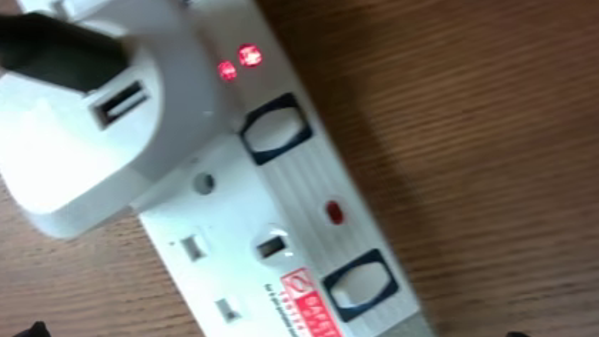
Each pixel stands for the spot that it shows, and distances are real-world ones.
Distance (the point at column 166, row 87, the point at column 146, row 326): 113 millimetres
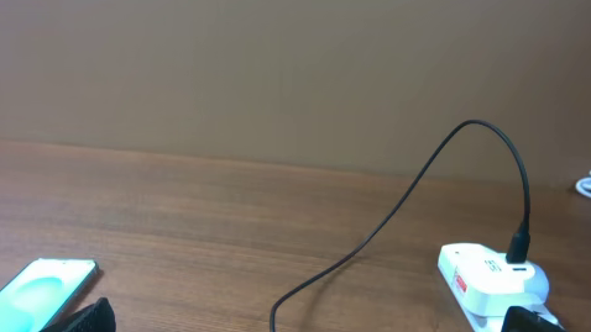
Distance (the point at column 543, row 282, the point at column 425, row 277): 111 millimetres
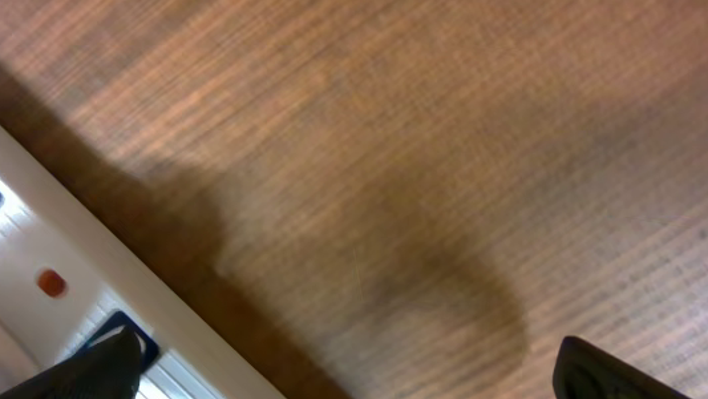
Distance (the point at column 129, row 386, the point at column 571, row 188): 110 millimetres
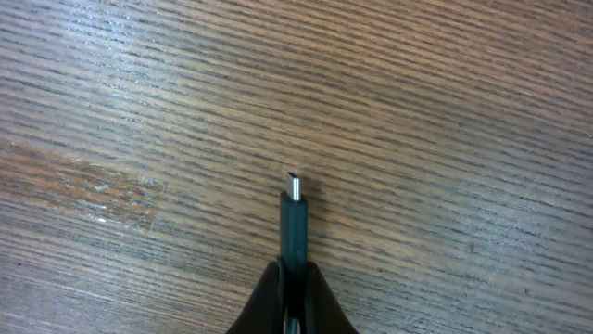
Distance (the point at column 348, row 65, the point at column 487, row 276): 81 millimetres
